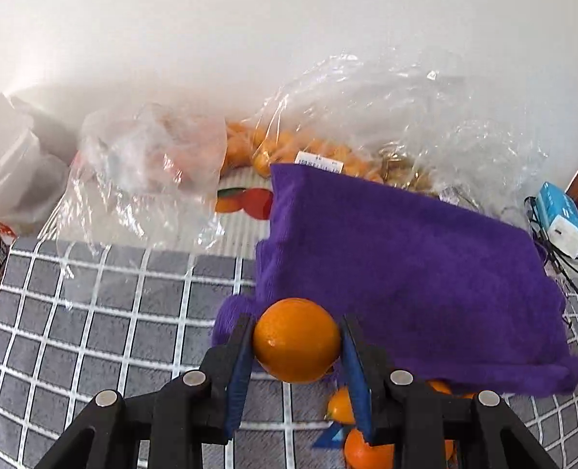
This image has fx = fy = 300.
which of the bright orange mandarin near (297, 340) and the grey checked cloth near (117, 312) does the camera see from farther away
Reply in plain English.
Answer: Probably the grey checked cloth.
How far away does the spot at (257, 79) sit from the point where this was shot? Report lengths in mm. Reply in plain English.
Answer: Its depth is about 367mm.
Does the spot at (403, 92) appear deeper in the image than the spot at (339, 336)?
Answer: yep
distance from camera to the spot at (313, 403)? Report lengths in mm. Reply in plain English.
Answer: I'd say 192mm.
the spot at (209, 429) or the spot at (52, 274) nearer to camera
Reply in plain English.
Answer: That would be the spot at (209, 429).
